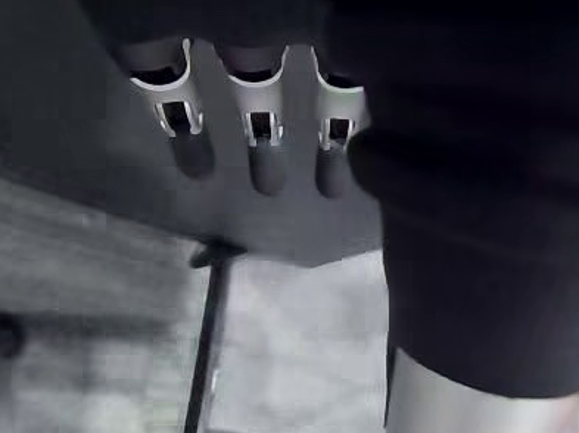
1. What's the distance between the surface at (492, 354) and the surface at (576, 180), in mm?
30 millimeters.
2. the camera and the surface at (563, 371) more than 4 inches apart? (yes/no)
No.
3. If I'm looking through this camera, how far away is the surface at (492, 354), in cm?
6.5 centimeters.
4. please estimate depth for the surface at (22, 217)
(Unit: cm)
66.6 centimeters.
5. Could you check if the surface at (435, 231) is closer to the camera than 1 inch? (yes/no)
No.
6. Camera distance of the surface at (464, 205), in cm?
5.8 centimeters.
